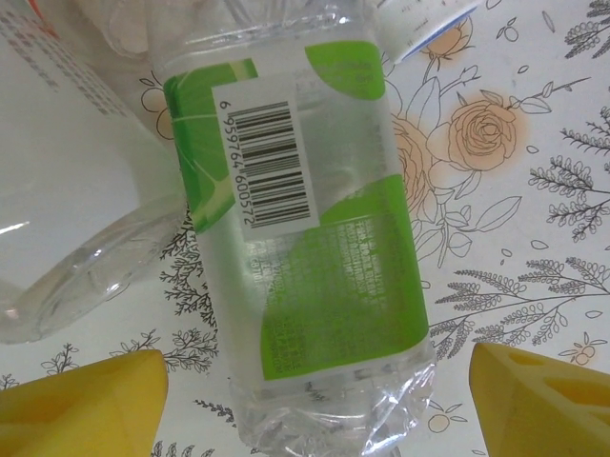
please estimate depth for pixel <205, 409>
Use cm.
14.5 centimetres

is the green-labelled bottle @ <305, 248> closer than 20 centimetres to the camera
Yes

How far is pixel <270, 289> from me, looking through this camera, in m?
0.082 metres

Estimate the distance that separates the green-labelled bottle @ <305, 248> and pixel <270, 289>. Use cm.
1.2 centimetres

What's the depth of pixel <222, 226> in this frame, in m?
0.083 metres

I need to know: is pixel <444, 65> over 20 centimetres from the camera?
No

